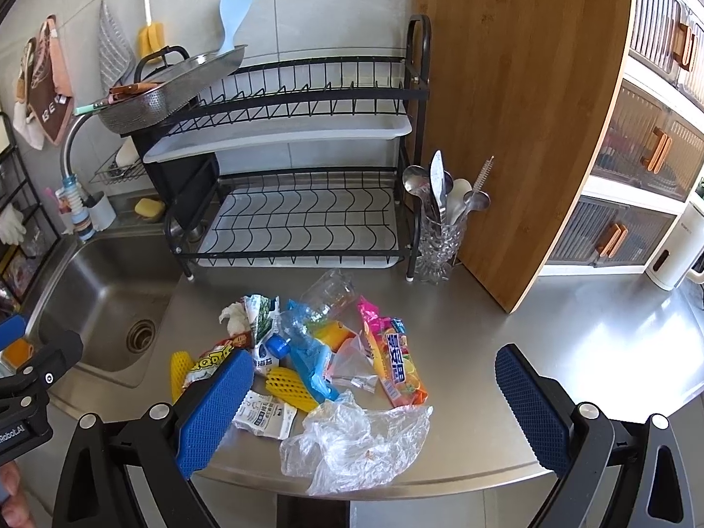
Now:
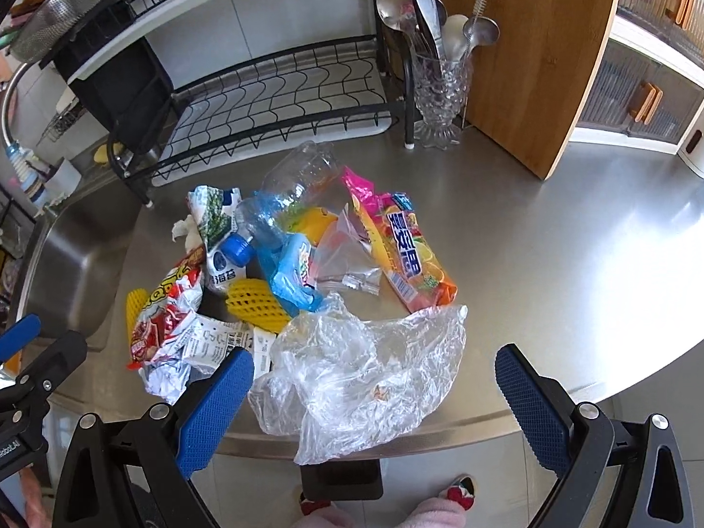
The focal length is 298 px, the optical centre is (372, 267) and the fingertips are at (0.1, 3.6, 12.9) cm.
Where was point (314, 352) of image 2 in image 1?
[332, 425]
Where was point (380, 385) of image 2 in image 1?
[370, 450]
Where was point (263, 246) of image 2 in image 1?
[294, 345]
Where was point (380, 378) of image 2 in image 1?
[370, 446]
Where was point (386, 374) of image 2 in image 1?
[374, 444]
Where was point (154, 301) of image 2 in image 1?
[203, 367]
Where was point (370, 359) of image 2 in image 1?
[366, 434]
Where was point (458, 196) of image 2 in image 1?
[441, 323]
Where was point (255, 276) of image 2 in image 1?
[286, 366]
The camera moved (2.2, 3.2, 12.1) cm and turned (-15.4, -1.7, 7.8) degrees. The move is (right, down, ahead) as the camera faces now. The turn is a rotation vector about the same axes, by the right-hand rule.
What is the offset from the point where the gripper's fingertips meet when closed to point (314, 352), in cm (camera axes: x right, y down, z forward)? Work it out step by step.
Match in image 1: (332, 425)
Lens distortion: large, but it has little effect on this depth
With the camera's turn undone = (332, 425) rotated by (15.4, 1.7, -7.8) degrees = (359, 336)
Disparity in x = 359 - 314 = 45 px
Pixels from centre = 359 - 372 = -13 px
Depth = (focal length · move right - pixels from centre · move ahead) / disparity = (298 · 2.2 - (-13) · 12.1) / 45 = (655.6 - (-157.3)) / 45 = 812.9 / 45 = 18.1 cm
Right of the camera ≈ -3.7 cm
Down from the camera ≈ 5.4 cm
From the fingertips = (right, down, depth) - fingertips = (-3.7, 5.4, 18.1) - (0.1, 3.6, 12.9) = (-3.8, 1.8, 5.2) cm
Would the fingertips close on that exact spot? no
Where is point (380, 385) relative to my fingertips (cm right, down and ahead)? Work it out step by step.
Match in image 1: (370, 450)
Lens distortion: too large to triangulate
Depth by eye ≈ 19.2 cm
Right of the camera ≈ 0.6 cm
Down from the camera ≈ 8.1 cm
From the fingertips = (right, down, depth) - fingertips = (0.6, 8.1, 19.2) - (0.1, 3.6, 12.9) = (0.5, 4.5, 6.3) cm
Would the fingertips close on that exact spot? no
